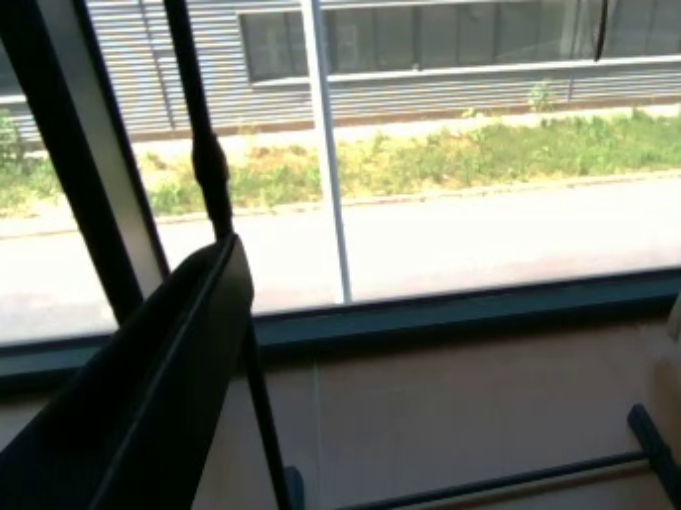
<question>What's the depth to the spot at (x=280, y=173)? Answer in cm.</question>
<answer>127.8cm or so.</answer>
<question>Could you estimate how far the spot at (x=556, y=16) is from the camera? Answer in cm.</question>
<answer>Around 109.8cm.</answer>
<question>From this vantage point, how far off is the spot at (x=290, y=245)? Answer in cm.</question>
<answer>Around 138.2cm.</answer>
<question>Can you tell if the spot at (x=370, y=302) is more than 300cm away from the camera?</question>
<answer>No.</answer>
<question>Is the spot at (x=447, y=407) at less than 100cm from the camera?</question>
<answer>No.</answer>
